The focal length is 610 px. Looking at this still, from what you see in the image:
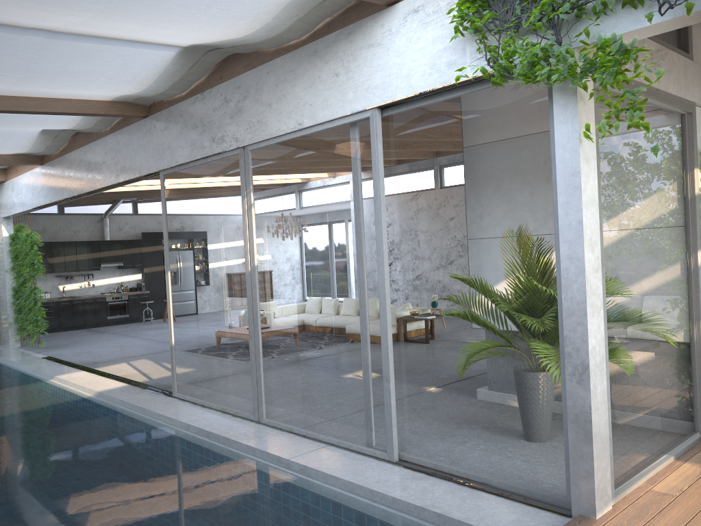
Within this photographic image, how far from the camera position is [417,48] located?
14.1 feet

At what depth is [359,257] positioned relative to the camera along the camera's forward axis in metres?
4.85

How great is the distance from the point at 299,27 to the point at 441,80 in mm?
1534

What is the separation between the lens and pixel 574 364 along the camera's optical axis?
355cm

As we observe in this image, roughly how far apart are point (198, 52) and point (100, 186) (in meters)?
3.57

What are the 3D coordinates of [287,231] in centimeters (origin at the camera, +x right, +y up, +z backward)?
(-58, 29, -553)

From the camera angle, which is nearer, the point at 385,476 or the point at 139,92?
the point at 385,476

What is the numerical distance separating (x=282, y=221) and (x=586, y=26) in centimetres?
310

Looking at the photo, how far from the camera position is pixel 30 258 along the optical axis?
1183 cm

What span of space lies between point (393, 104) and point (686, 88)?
2.25 meters

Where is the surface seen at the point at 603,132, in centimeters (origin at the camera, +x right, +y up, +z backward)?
(135, 70, -324)

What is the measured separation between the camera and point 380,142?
465 centimetres

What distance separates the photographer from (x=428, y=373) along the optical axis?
449 cm

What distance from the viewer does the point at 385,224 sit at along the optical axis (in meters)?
4.67

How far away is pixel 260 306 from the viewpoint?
19.4 feet

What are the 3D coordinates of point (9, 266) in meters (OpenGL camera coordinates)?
(-7.17, -0.08, -12.78)

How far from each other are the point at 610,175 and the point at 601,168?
0.13 meters

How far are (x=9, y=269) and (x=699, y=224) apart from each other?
41.8 feet

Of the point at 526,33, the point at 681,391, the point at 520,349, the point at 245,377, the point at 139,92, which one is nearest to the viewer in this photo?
the point at 526,33

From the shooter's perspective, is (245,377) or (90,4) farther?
(245,377)

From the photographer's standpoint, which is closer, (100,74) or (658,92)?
(658,92)

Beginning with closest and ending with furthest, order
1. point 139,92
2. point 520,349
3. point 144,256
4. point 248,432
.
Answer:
point 520,349 < point 248,432 < point 139,92 < point 144,256

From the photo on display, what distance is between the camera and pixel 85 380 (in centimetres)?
873
